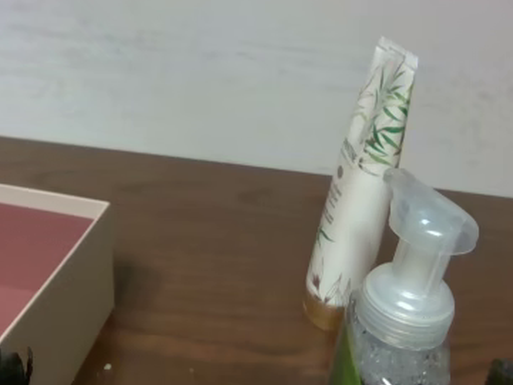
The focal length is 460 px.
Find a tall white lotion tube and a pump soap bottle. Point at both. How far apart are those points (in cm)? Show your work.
Tall white lotion tube: pixel (349, 233), depth ≈ 31.4 cm
Pump soap bottle: pixel (388, 384), depth ≈ 19.1 cm
Difference in the image plane ≈ 6.1 cm
Depth difference = 31.4 - 19.1 = 12.3 cm
Total distance = sqrt(difference in the image plane^2 + depth difference^2) = sqrt(6.1^2 + 12.3^2) = 13.7 cm
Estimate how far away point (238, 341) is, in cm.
33.9
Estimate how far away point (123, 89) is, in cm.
56.4
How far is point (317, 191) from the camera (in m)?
0.565
